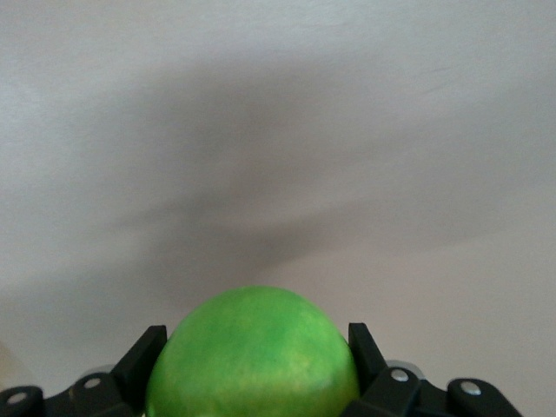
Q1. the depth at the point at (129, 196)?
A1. Roughly 0.252 m.

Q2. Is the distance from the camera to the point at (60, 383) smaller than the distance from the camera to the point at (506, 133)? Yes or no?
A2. no

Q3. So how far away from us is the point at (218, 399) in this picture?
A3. It's 0.101 m away.

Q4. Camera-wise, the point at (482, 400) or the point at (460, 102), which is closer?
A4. Going with the point at (482, 400).

